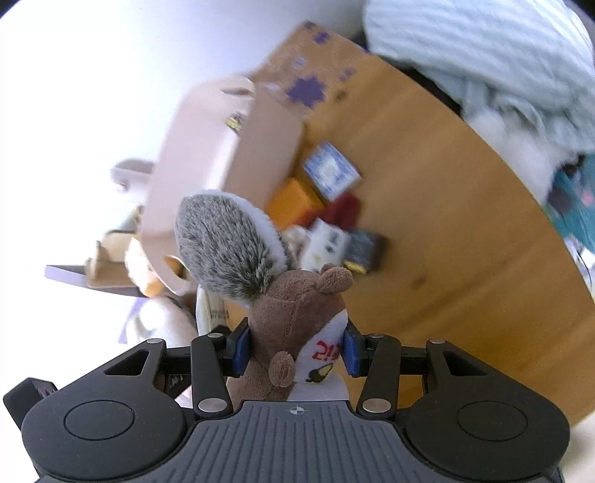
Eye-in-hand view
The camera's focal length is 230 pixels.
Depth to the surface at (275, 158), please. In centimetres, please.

30.2 centimetres.

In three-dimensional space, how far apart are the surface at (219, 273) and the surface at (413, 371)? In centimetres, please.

10.0 centimetres.

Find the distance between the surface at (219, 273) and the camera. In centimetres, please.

11.0 centimetres.

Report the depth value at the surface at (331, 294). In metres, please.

0.104 metres.

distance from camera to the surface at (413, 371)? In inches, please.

3.0 inches.

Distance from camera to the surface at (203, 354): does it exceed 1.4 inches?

Yes.

